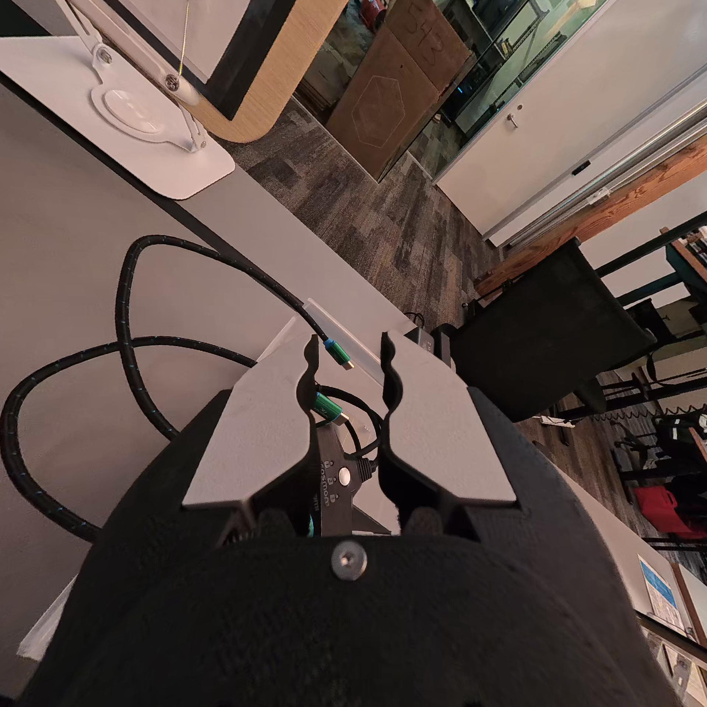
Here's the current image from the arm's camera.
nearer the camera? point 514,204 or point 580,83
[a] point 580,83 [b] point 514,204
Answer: a
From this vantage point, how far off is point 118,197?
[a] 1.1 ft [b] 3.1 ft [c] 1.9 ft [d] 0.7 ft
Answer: a
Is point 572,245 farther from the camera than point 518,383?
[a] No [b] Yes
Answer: a
